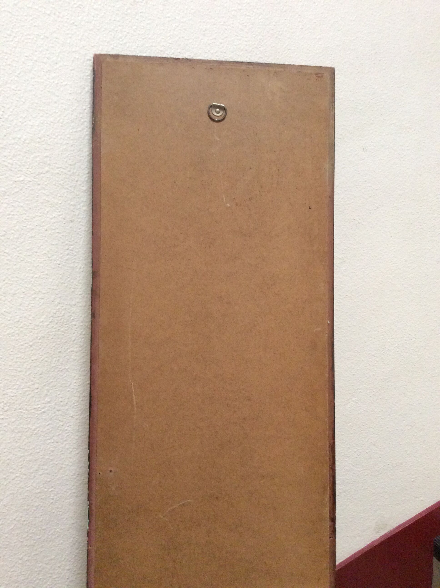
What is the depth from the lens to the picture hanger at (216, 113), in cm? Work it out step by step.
Opposite edges: (207, 112), (227, 112)
True size across the view ≈ 2.6 cm
Size in pixels = 227 - 207 = 20 px
Focal length ≈ 540 px
Distance from the camera = focal length × true size / size in pixels = 540 × 2.6 / 20 = 70.2 cm
